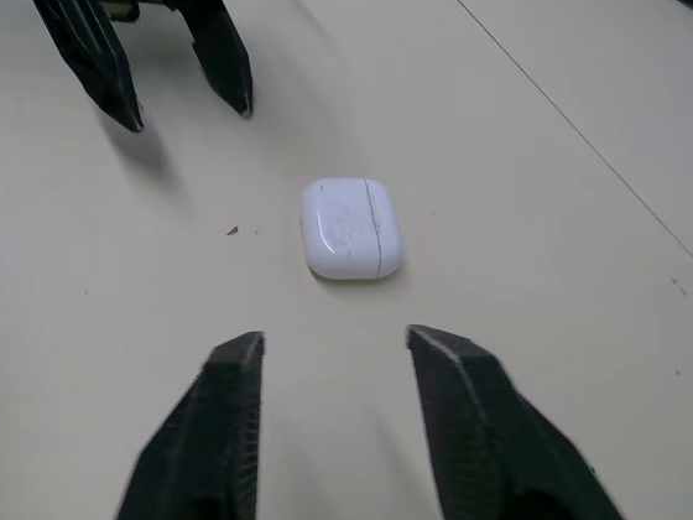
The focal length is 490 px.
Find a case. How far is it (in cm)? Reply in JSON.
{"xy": [349, 227], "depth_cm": 20.9}
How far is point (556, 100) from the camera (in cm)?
30.9
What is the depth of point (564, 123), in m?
0.300
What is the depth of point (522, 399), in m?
0.068
